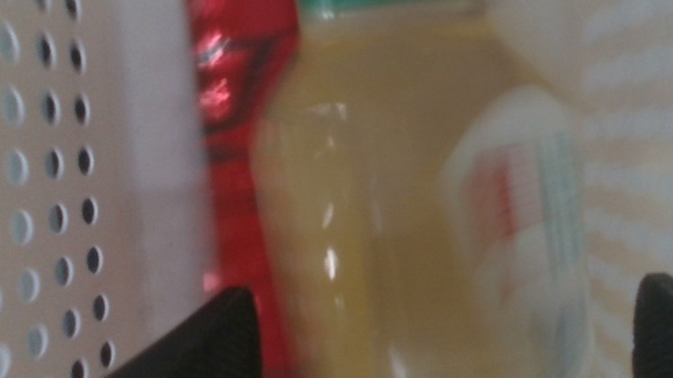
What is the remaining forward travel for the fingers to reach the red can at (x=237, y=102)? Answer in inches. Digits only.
4
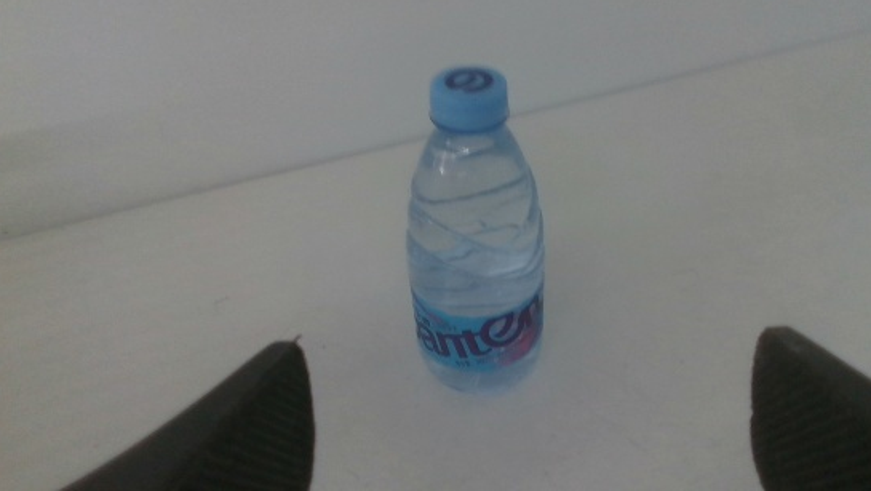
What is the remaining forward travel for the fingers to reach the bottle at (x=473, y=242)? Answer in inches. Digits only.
7
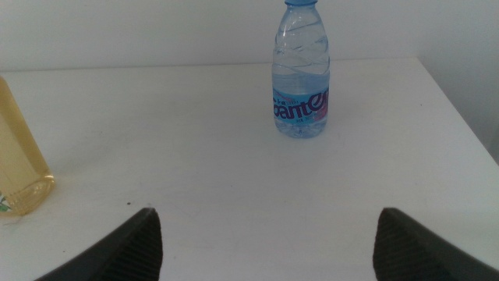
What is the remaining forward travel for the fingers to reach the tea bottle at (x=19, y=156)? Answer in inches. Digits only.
8
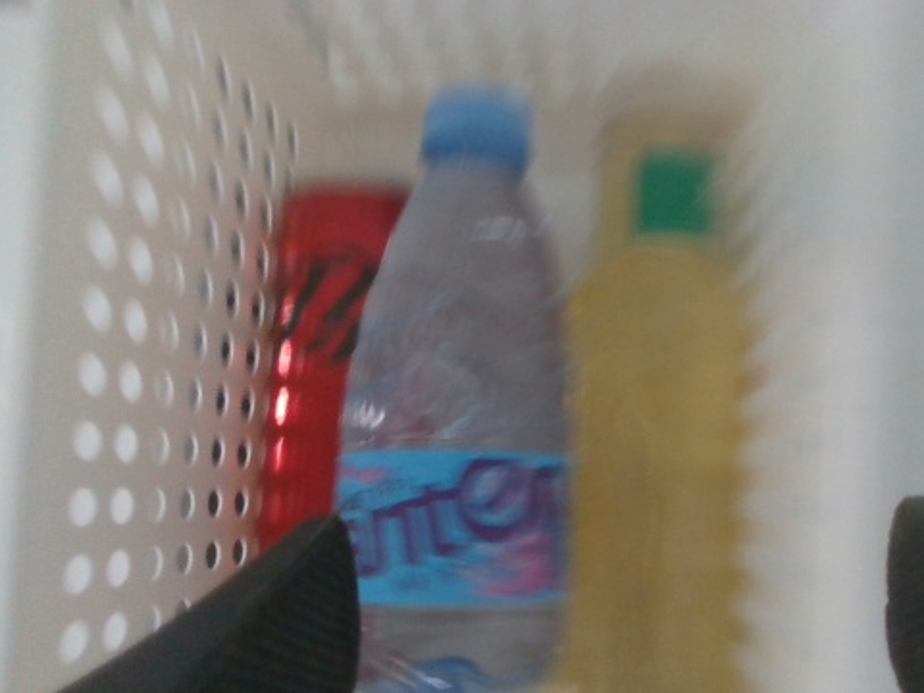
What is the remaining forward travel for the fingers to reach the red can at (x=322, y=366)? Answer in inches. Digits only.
7
